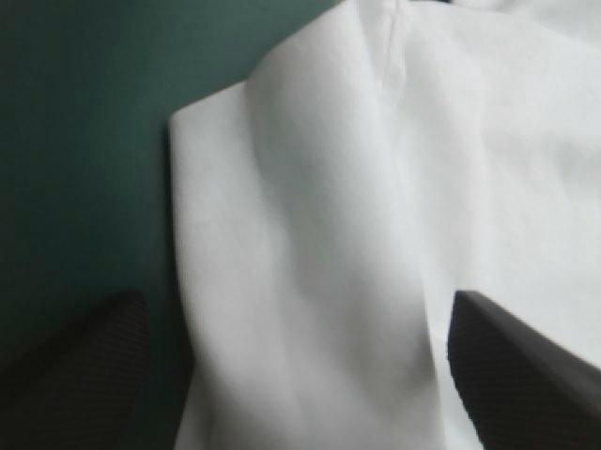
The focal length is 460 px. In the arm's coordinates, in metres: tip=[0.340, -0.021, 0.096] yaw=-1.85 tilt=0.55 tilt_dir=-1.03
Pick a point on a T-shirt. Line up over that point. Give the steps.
T-shirt: at (376, 235)
Going straight down, the gripper lands at: (302, 323)
Offset right in the picture ≈ 0.015 m
Offset up in the picture ≈ 0.023 m
Picture right, in the arm's axes = (cos(yaw), sin(yaw)) = (cos(-1.85), sin(-1.85)) = (-0.276, -0.961)
Picture up, in the arm's axes = (-sin(yaw), cos(yaw)) = (0.961, -0.276)
Move = offset right × picture right + offset up × picture up = 0.015 × (-0.276, -0.961) + 0.023 × (0.961, -0.276) = (0.018, -0.021) m
Goal = tip + move = (0.340, -0.021) + (0.018, -0.021) = (0.358, -0.042) m
Length of the move = √(0.018² + (-0.021)²) = 0.028 m
Already lined up (within 0.02 m)? 0.028 ≥ 0.02, so no
